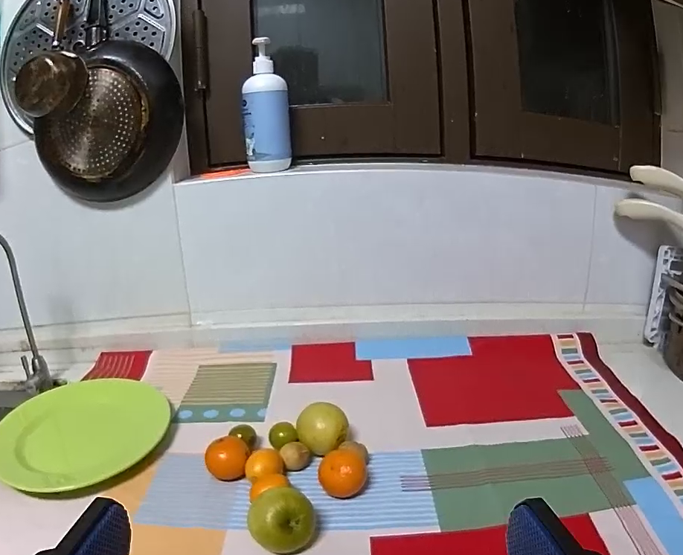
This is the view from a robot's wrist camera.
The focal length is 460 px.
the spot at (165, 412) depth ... 45 cm
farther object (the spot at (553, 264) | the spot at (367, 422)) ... the spot at (553, 264)
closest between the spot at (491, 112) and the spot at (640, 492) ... the spot at (640, 492)
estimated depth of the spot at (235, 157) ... 64 cm
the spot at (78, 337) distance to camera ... 63 cm
